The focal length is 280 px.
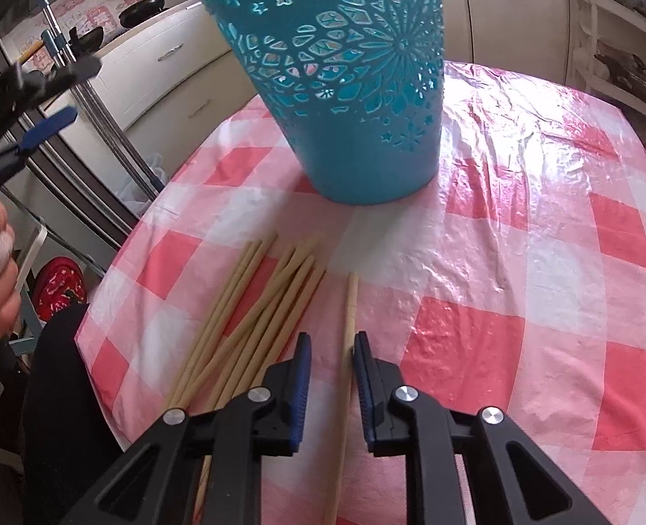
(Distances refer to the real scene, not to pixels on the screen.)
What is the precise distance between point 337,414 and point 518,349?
89mm

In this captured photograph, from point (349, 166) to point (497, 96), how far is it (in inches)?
8.25

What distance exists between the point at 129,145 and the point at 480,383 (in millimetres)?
714

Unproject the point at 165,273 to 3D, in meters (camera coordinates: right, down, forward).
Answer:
(-0.126, 0.007, 0.198)

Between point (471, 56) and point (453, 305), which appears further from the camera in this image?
point (471, 56)

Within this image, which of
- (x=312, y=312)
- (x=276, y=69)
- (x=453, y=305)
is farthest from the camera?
(x=312, y=312)

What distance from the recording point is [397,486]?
0.277 feet

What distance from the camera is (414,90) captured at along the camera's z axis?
0.355 ft

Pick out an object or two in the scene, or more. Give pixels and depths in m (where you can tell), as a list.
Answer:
- single chopstick (349, 315): 0.136 m
- teal cut-out basket (348, 83): 0.102 m
- pink checked tablecloth (539, 265): 0.117 m
- red stool (60, 288)

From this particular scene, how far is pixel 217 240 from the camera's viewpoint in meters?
0.20

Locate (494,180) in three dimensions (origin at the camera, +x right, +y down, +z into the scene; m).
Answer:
(0.114, -0.057, 0.156)

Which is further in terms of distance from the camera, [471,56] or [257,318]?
[471,56]

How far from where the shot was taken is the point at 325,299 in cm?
14.6

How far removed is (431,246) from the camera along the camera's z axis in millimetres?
145

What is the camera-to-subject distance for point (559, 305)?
10.2cm

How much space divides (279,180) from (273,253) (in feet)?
0.24

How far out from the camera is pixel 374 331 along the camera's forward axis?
12.9 centimetres

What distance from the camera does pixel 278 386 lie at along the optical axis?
85 millimetres
